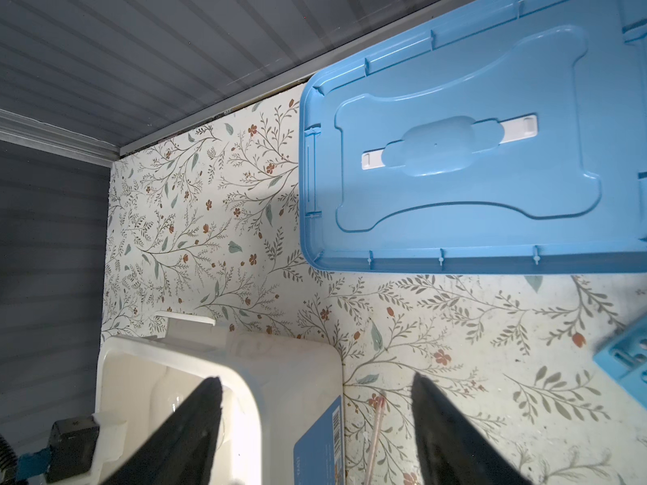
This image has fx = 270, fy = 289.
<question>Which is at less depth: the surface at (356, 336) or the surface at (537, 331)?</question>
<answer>the surface at (537, 331)</answer>
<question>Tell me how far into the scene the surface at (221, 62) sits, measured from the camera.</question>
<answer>around 411 millimeters</answer>
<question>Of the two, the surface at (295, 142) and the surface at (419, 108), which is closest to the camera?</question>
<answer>the surface at (419, 108)</answer>
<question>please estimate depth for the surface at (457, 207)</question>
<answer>around 273 millimeters</answer>
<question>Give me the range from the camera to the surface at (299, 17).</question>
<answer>around 337 millimeters</answer>
